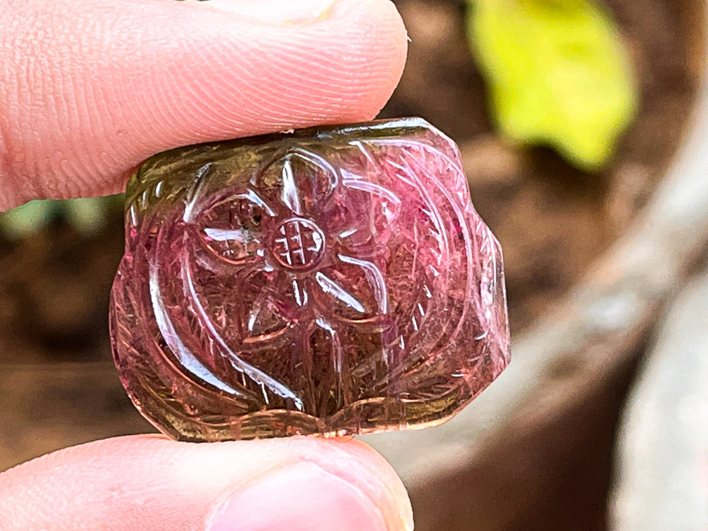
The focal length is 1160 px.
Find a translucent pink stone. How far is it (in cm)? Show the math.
Position in the image: (309, 286)
Edge pixels: (113, 303), (501, 266)
Apparent size = √((501 − 113)² + (303 − 266)²) = 390 px
Actual size ≈ 2.7 cm
Distance = focal length × actual size / apparent size = 1160 × 2.7 / 390 = 8.0 cm
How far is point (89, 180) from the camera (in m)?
0.088
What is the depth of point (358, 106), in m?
0.084
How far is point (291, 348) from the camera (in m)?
0.080
